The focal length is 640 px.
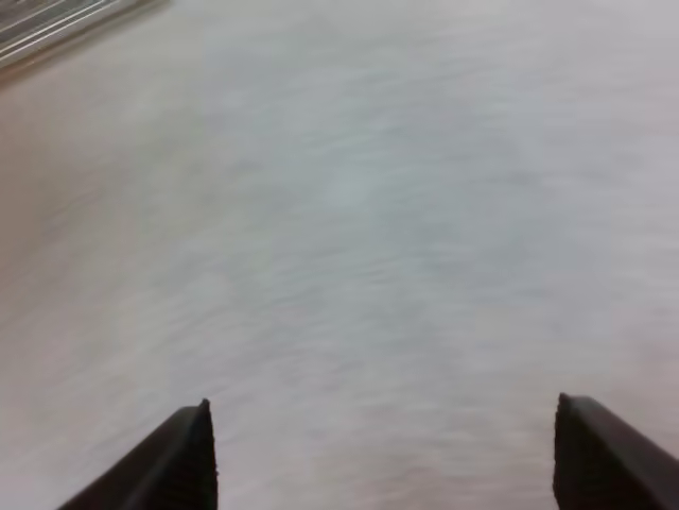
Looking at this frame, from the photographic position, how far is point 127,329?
0.364m

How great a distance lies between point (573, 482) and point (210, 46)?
16.29 inches

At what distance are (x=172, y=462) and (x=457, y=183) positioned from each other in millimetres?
315

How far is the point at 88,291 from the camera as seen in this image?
0.377 meters

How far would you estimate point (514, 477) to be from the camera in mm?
308

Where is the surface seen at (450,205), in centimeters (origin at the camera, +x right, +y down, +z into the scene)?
(6.0, -3.5, 37.6)

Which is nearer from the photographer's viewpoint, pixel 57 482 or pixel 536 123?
pixel 57 482

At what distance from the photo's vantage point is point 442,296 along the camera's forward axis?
1.155ft

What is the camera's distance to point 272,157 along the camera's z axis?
1.326 ft

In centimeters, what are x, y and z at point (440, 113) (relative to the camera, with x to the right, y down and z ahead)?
(5.8, -9.5, 40.5)

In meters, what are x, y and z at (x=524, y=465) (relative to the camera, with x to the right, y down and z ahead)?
(0.084, 0.096, 0.310)

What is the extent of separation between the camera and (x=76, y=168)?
1.365 ft

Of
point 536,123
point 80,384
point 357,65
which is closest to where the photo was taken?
point 80,384

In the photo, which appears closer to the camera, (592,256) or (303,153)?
(592,256)

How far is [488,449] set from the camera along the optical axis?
1.033ft

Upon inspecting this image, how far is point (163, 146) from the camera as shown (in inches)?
16.40

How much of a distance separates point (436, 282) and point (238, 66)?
207 mm

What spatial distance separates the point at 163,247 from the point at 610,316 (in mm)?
252

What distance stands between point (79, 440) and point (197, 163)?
6.93 inches

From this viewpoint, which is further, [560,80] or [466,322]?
[560,80]

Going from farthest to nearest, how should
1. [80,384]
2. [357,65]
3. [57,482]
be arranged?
[357,65] > [80,384] > [57,482]

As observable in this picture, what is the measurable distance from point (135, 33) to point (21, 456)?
291 mm

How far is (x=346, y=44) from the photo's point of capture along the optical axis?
0.438 m
